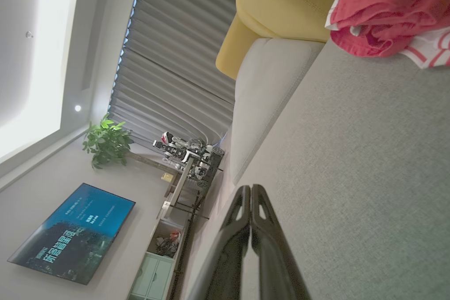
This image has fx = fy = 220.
(1) I'd like the real length of the TV, please. Report lengths in meters.
Solution: 1.10 m
(2) In this image, is the TV narrower than 1 m?
Solution: yes
